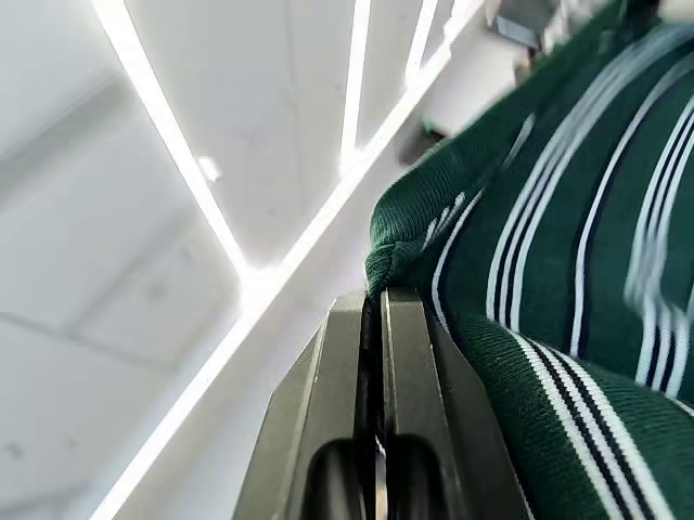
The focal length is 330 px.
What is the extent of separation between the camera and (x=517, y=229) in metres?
0.124

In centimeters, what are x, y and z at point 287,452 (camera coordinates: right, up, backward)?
(-1.2, -2.9, -5.4)

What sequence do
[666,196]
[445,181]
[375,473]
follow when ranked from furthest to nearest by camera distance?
[666,196]
[445,181]
[375,473]

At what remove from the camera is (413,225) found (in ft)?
0.312

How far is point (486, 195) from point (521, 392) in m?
0.074

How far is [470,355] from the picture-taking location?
0.271 ft

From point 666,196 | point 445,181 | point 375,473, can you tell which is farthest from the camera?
point 666,196

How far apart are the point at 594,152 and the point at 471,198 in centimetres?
8.6

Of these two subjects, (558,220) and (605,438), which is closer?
(605,438)

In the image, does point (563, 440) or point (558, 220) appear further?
point (558, 220)

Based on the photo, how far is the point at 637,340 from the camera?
0.110 m

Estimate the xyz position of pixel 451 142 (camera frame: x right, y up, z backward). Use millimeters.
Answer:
(30, 43, -105)

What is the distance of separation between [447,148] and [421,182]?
0.052 feet

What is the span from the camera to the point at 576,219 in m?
0.132

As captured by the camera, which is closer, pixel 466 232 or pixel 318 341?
pixel 318 341

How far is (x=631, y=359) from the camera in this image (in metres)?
0.108

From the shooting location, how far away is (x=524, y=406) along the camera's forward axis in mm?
67

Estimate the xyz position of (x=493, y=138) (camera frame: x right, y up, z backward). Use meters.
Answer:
(0.047, 0.049, -0.114)

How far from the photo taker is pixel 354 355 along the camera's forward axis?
0.212 ft

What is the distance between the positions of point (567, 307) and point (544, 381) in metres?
0.061

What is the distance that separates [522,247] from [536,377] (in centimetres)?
6.6

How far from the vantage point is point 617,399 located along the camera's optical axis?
0.213 feet
